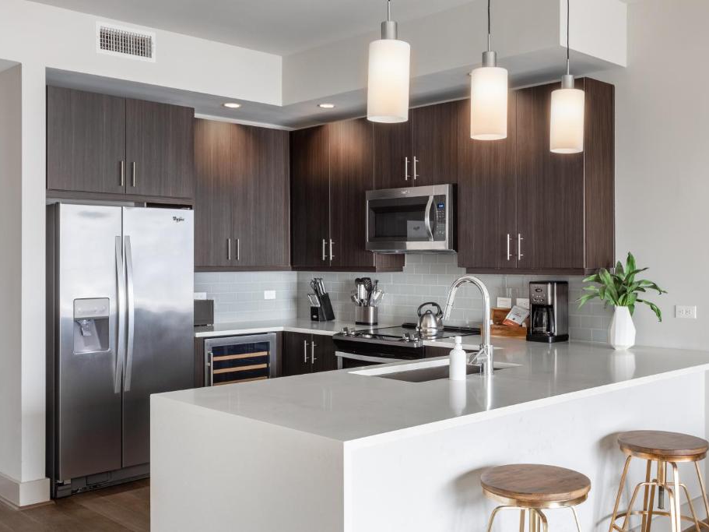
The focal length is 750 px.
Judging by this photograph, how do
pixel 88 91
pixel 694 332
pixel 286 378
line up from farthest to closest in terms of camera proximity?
pixel 88 91, pixel 694 332, pixel 286 378

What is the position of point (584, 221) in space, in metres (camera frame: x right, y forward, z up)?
(1.27, 4.10, 0.25)

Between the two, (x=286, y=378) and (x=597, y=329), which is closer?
(x=286, y=378)

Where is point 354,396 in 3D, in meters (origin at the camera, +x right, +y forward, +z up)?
(0.00, 2.65, -0.46)

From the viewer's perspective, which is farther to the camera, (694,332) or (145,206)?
(145,206)

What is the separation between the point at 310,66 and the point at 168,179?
1242 mm

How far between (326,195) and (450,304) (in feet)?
9.38

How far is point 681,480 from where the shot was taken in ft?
12.6

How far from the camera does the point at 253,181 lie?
5.70 m

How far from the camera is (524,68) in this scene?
4.25m

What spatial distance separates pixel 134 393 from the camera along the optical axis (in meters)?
4.64

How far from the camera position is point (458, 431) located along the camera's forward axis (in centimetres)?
266

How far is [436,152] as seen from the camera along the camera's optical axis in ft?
15.8

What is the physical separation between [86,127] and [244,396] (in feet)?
8.59

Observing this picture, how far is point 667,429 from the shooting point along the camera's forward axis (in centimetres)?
371

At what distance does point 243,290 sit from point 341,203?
117cm

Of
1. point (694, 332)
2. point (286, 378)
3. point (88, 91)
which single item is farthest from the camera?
point (88, 91)

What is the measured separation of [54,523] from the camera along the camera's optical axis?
13.1 ft

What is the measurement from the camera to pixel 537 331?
4463 millimetres

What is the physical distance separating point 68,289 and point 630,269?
3163 millimetres

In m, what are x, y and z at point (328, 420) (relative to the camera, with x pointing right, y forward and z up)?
(-0.08, 2.26, -0.47)

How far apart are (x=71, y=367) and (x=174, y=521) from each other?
1.98m

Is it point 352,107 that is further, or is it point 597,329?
point 352,107
